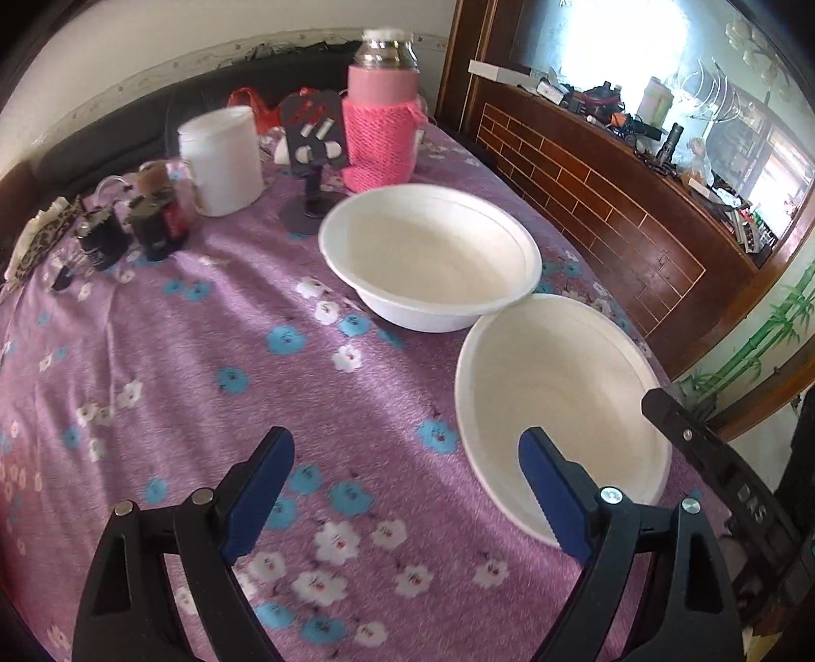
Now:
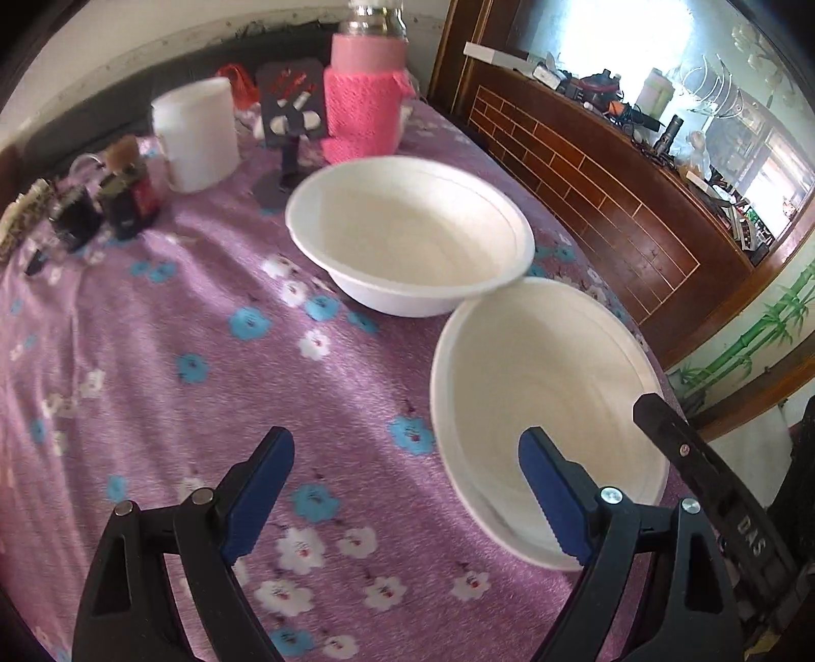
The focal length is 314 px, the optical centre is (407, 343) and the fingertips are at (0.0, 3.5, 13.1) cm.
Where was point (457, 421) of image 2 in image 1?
[478, 423]
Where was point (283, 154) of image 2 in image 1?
[307, 181]
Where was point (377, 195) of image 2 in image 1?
[398, 221]
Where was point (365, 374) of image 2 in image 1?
[395, 383]
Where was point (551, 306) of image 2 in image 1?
[560, 320]
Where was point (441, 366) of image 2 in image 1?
[462, 375]
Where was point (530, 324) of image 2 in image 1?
[541, 336]
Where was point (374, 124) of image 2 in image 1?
[391, 152]
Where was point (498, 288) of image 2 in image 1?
[511, 305]
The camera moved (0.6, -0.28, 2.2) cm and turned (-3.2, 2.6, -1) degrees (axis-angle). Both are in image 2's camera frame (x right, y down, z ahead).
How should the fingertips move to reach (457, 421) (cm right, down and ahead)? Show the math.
Match in image 1: (478, 423)
Lens distortion: too large to triangulate
Depth by eye ≈ 13.4 cm
Right of the camera = (x - centre x) * depth / focal length = (457 - 407) * 13.4 / 314 = 2.1 cm
Down from the camera = (y - centre y) * depth / focal length = (421 - 343) * 13.4 / 314 = 3.3 cm
From the fingertips = (right, down, depth) - fingertips = (2.1, 3.3, 13.4) - (0.0, 3.5, 13.1) = (2.1, -0.2, 0.3) cm
Between the fingers? maybe
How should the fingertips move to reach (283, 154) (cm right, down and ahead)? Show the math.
Match in image 1: (307, 181)
Lens distortion: too large to triangulate
Depth by eye ≈ 23.8 cm
Right of the camera ≈ -11.5 cm
Down from the camera ≈ -17.7 cm
From the fingertips = (right, down, depth) - fingertips = (-11.5, -17.7, 23.8) - (0.0, 3.5, 13.1) = (-11.5, -21.2, 10.7) cm
Between the fingers? no
